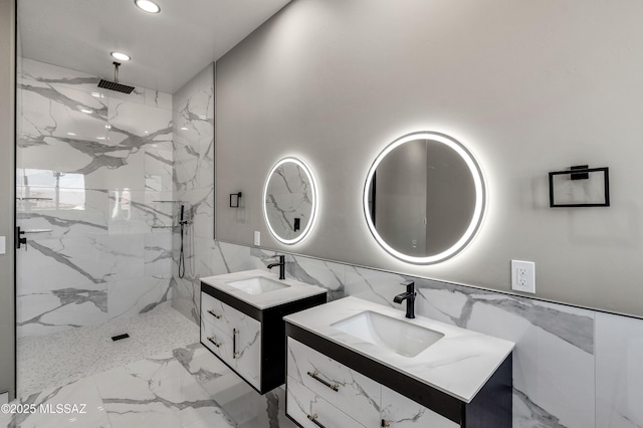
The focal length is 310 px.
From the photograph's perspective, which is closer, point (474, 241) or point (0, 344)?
point (474, 241)

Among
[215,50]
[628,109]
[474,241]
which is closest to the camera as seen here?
[628,109]

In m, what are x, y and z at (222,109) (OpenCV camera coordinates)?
(-0.98, -1.04, 3.09)

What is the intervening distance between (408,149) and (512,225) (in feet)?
2.02

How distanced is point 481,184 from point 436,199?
0.22m

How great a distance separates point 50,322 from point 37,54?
2.72 metres

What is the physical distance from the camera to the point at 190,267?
370 centimetres

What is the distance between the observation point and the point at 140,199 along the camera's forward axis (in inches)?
152

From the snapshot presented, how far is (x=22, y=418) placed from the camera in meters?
1.99

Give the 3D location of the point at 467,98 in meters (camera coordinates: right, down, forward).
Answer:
(0.66, -0.52, 1.41)

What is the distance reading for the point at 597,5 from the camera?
1.09m

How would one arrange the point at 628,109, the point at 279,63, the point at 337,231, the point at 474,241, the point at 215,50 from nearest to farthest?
1. the point at 628,109
2. the point at 474,241
3. the point at 337,231
4. the point at 279,63
5. the point at 215,50

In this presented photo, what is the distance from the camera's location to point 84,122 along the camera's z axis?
136 inches

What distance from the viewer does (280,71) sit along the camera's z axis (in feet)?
7.89

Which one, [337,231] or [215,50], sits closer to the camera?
[337,231]

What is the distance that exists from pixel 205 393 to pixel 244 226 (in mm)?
1319

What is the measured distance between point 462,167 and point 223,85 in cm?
253

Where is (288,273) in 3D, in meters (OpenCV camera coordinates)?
(-0.24, 0.45, 2.34)

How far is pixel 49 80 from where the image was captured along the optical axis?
327 cm

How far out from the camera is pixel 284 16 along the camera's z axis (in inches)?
93.6

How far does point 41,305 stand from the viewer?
3.26 meters

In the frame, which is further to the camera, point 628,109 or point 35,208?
point 35,208

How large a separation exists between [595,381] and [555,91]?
3.42 feet
